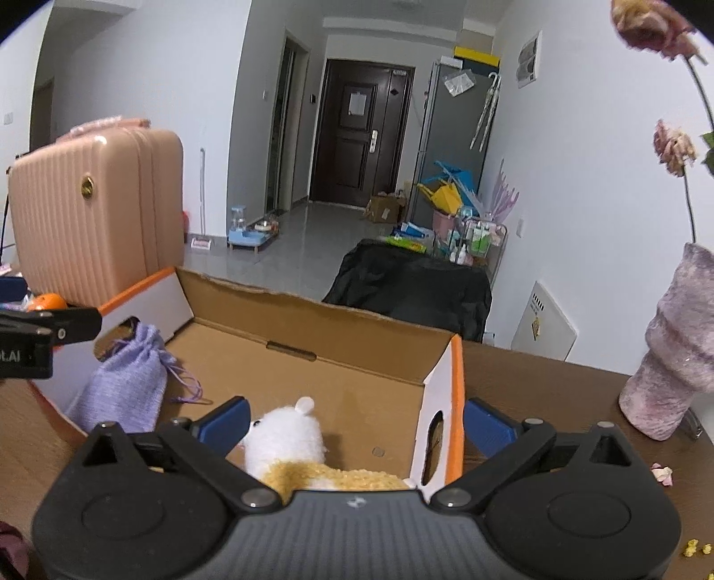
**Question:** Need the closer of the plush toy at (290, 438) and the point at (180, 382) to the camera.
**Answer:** plush toy at (290, 438)

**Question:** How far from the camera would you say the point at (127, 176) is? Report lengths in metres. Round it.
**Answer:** 0.27

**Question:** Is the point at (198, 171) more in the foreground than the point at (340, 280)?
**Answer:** No.

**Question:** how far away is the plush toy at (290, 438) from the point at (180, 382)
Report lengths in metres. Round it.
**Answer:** 0.15

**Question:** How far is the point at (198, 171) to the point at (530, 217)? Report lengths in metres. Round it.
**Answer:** 2.42

